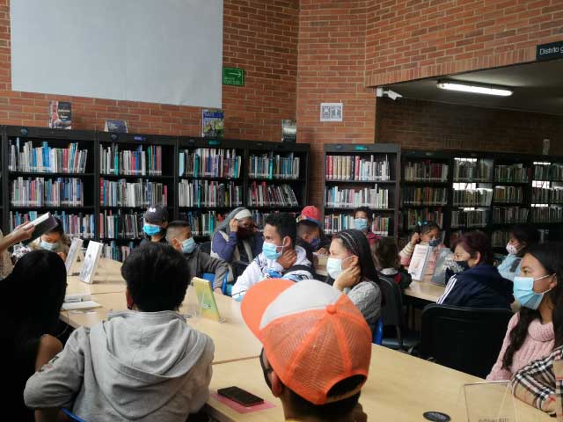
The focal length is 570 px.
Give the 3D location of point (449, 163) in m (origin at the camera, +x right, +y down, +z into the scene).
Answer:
(2.74, -0.78, 9.20)

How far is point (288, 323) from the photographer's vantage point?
1143mm

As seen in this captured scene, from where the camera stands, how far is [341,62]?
8.55m

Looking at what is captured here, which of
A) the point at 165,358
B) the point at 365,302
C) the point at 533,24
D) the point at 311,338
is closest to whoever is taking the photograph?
the point at 311,338

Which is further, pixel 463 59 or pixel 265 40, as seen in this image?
pixel 265 40

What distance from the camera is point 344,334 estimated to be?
112 centimetres

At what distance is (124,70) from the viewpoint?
7.56 metres

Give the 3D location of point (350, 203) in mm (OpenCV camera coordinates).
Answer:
(1013, -110, 8297)

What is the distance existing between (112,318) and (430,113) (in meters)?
8.30

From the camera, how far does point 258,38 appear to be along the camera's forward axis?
861 cm

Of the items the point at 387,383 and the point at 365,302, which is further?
the point at 365,302

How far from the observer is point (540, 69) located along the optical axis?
692cm

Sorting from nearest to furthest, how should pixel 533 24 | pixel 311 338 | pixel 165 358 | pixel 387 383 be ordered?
pixel 311 338 < pixel 165 358 < pixel 387 383 < pixel 533 24

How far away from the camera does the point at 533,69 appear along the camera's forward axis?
6.91 metres

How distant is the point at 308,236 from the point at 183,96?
11.0 ft

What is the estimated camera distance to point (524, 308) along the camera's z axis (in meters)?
2.60

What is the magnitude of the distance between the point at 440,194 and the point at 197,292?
21.3ft

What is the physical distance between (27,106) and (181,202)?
7.28 ft

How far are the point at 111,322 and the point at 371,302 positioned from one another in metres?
1.56

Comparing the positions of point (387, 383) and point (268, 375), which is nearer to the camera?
point (268, 375)

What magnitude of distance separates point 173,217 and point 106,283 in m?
3.06

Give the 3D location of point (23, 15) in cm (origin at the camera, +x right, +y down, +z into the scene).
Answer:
(-313, -237, 684)

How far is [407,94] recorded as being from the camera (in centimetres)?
898
